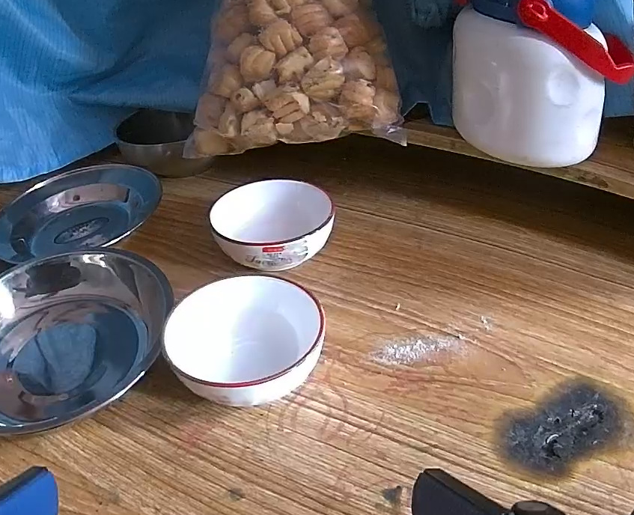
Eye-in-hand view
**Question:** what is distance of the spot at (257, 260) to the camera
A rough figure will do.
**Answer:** Looks like 0.36 m.

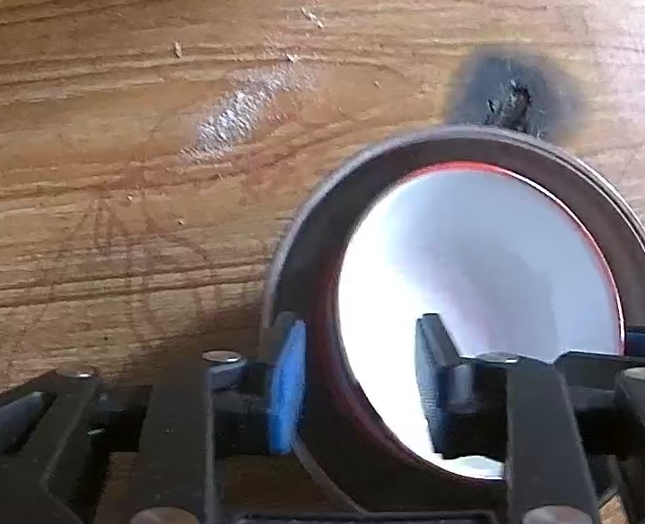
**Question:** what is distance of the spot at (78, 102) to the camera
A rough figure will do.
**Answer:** Looks like 0.24 m.

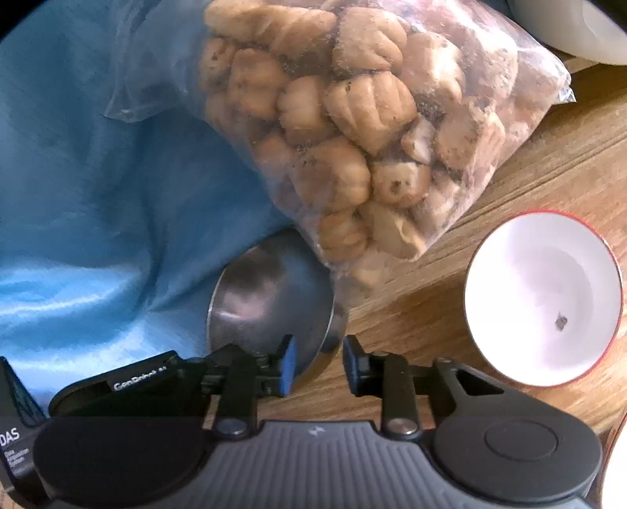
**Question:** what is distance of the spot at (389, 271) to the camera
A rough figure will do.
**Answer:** Looks like 0.13 m.

